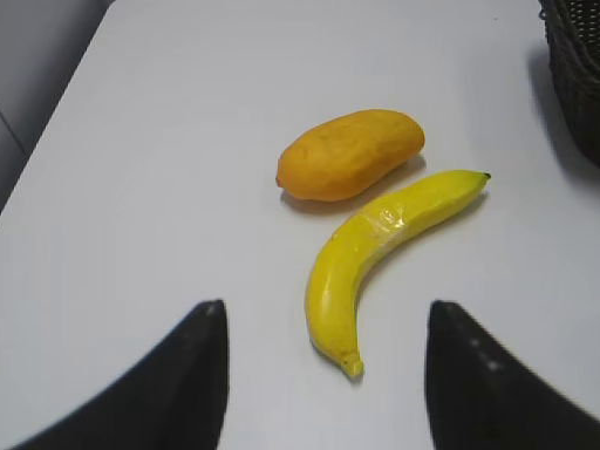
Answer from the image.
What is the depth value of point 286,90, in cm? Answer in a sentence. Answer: Seen from the camera, point 286,90 lies at a depth of 58 centimeters.
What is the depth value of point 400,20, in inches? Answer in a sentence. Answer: From the lens, point 400,20 is about 26 inches away.
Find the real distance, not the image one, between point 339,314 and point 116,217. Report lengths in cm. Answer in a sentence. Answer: A string stretched from point 339,314 to point 116,217 would measure 21 centimeters.
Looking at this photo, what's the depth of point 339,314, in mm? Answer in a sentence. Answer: Seen from the camera, point 339,314 lies at a depth of 375 millimeters.
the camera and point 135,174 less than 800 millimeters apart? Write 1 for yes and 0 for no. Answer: 1
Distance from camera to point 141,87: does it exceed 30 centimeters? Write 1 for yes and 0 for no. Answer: 1
